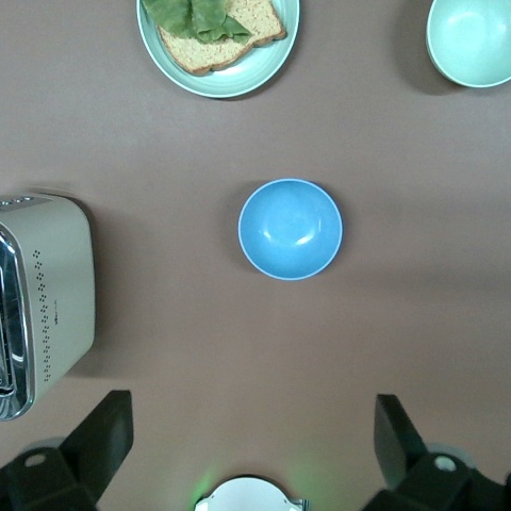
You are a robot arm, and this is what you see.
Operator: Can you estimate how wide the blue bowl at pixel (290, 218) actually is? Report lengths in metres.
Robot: About 0.138 metres, judging by the image.
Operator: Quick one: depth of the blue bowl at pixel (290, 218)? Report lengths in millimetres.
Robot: Around 580 millimetres.
